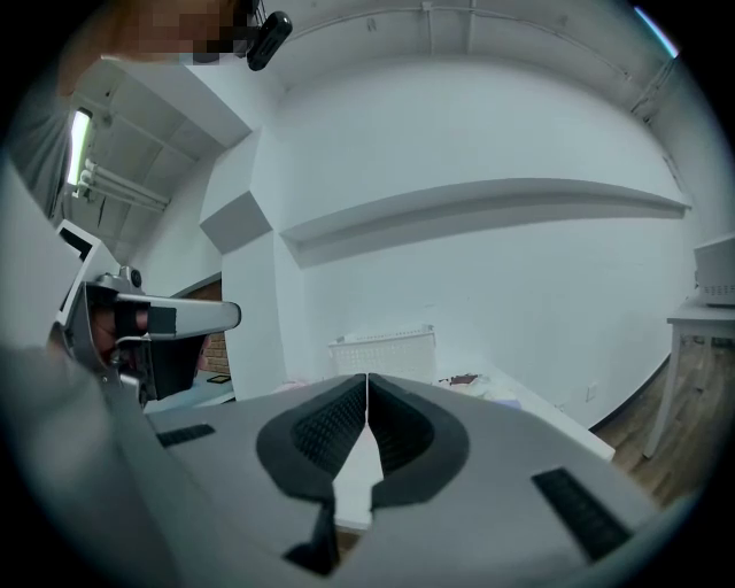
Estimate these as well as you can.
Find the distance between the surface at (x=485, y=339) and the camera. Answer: 64.2 cm
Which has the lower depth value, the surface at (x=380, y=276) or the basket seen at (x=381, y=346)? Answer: The basket seen at (x=381, y=346)
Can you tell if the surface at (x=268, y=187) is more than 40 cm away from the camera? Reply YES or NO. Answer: YES
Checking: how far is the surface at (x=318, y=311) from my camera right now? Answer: 82.0 cm
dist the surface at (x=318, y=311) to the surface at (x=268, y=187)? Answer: 64.9 cm
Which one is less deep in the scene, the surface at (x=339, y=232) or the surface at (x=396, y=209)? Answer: The surface at (x=396, y=209)
